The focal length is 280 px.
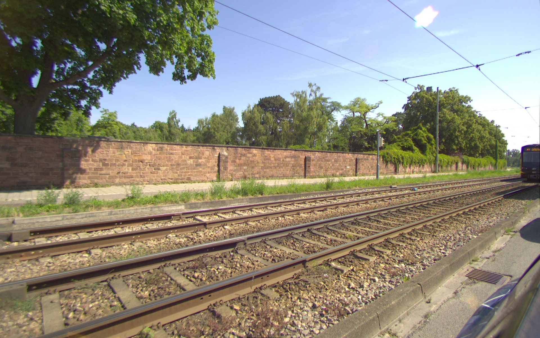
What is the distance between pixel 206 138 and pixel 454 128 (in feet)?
173

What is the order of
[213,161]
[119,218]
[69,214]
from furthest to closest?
[213,161]
[119,218]
[69,214]

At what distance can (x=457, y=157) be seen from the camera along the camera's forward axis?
4629cm

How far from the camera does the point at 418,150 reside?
35058mm

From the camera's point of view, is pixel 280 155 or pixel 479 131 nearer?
pixel 280 155

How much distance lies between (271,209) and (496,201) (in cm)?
937

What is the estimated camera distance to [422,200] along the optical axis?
10459mm

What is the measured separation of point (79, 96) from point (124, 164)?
21.5 feet

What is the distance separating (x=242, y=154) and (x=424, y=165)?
29.4 meters

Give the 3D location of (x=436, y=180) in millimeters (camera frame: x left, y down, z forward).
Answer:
(-13288, 1111, 21803)

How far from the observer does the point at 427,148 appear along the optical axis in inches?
1412

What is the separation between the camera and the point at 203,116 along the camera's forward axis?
226 feet

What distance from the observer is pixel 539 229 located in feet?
22.0

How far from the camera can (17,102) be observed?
1084 cm

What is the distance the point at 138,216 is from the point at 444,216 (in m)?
8.29

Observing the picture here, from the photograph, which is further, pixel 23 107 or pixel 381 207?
pixel 23 107

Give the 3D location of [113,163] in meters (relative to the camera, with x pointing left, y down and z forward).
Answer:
(6.83, -0.09, 12.49)

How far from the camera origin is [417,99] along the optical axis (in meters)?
63.8

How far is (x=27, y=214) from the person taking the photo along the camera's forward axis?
6.37 meters

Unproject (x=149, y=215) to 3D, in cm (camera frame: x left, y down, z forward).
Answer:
(294, 118, 699)

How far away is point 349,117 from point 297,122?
45.3 feet

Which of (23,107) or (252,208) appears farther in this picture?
(23,107)

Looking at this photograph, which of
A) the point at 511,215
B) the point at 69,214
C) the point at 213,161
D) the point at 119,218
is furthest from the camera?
the point at 213,161
